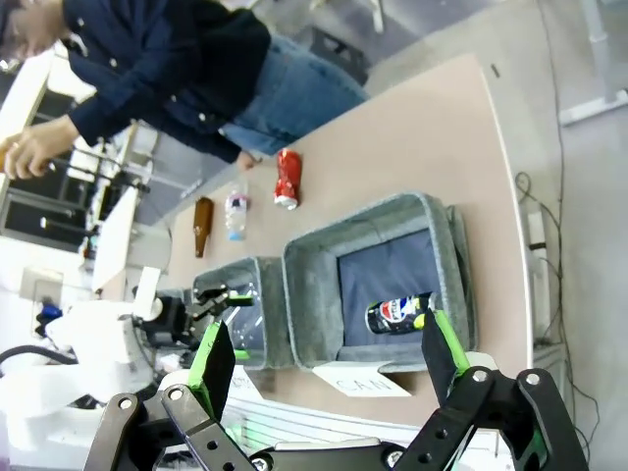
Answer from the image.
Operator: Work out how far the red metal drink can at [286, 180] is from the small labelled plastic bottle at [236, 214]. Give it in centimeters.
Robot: roughly 20.7cm
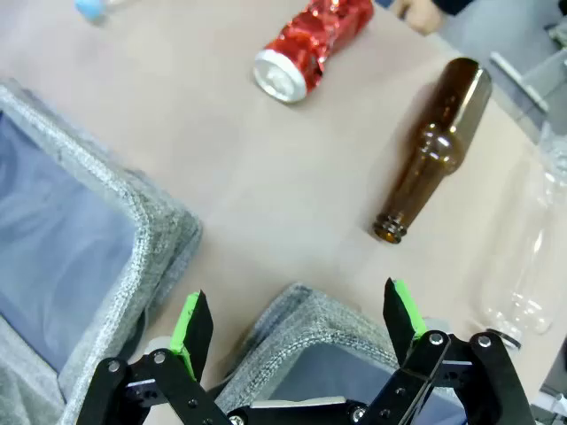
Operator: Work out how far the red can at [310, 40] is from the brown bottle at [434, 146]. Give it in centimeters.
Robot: roughly 12.8cm
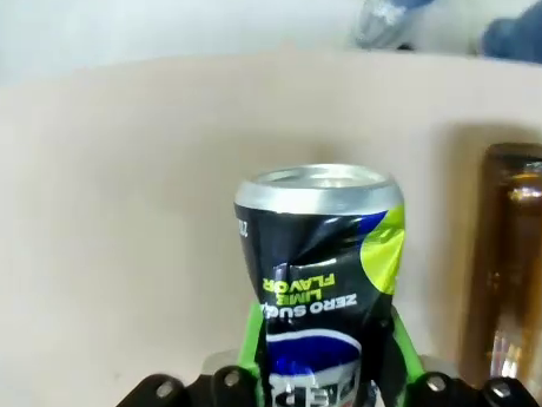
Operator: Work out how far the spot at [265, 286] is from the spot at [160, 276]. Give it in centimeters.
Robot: roughly 8.4cm
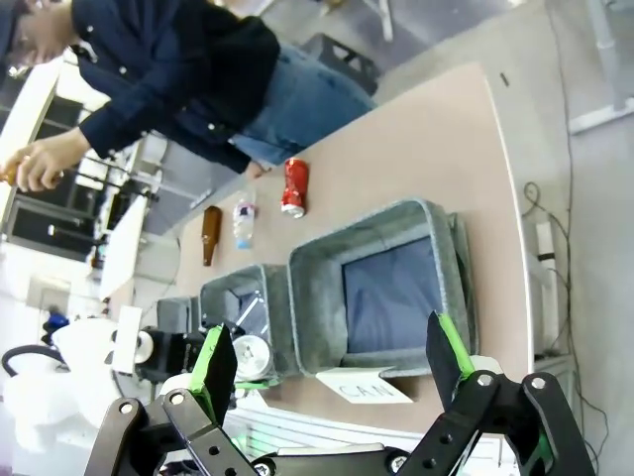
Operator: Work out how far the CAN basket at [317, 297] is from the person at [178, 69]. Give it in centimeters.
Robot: roughly 51.9cm
